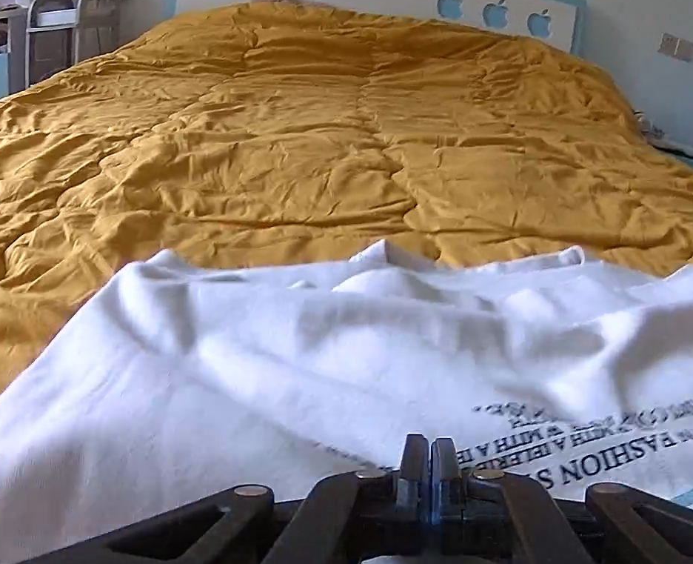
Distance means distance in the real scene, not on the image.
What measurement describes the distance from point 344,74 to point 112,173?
3.551 feet

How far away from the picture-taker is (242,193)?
53.9cm

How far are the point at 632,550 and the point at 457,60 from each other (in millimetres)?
1707

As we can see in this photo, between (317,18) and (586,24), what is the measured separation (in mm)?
1044

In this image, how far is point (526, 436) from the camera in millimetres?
178

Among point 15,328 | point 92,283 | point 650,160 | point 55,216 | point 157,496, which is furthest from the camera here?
point 650,160

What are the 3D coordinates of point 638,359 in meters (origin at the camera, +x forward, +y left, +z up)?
(0.233, -0.136, -0.036)

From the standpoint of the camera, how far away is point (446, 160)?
0.680m

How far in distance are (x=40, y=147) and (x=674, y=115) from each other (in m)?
2.242

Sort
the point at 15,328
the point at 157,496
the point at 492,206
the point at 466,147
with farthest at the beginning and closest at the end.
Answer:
the point at 466,147 → the point at 492,206 → the point at 15,328 → the point at 157,496

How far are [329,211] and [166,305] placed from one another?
0.879ft

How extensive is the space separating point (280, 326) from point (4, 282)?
231 millimetres

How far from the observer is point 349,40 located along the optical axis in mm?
1527

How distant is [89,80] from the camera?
45.57 inches

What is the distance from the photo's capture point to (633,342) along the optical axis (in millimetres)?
240

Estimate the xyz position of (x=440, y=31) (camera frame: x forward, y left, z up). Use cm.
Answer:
(159.4, -26.8, 78.6)

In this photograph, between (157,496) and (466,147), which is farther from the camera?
(466,147)

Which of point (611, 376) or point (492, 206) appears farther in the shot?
point (492, 206)

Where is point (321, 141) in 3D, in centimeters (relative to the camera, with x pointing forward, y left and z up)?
(68.0, 3.4, 17.4)

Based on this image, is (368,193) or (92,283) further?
(368,193)

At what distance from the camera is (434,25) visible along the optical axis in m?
1.593

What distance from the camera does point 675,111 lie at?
1.933 metres

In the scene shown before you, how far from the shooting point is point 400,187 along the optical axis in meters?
0.592
